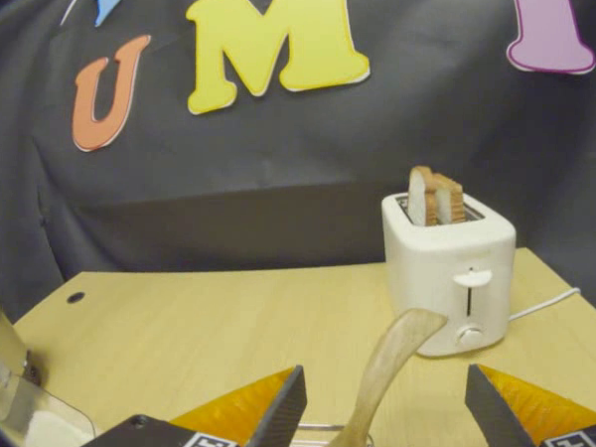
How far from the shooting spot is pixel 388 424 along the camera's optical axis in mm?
226

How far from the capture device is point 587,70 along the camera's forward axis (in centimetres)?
29.0

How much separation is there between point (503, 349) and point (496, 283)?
10.3cm

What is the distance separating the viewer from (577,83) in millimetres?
315

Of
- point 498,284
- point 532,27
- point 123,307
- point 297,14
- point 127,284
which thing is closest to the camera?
point 498,284

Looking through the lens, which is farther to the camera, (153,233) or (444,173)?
(153,233)

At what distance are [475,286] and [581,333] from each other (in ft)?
0.65

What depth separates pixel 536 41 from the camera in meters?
0.31

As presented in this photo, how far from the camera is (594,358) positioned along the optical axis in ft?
0.70

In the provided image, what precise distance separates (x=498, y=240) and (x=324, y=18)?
18.26 inches

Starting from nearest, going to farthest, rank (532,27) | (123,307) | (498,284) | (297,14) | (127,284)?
(498,284)
(532,27)
(297,14)
(123,307)
(127,284)

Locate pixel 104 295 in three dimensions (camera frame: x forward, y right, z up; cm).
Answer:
(64.4, -46.4, -16.7)

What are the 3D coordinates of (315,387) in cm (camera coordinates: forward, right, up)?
(29.7, 1.0, -19.0)

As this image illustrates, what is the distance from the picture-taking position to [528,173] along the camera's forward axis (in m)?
0.42

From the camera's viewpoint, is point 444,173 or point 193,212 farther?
point 193,212

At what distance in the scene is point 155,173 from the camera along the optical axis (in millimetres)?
658

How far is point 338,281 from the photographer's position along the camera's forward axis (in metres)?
0.54

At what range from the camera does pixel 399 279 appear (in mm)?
326

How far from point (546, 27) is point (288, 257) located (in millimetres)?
636

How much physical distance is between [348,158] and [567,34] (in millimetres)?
424

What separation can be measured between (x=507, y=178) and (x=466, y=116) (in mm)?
134

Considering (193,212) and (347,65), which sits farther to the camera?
(193,212)

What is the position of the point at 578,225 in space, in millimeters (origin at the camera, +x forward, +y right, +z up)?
(410, 475, 9)
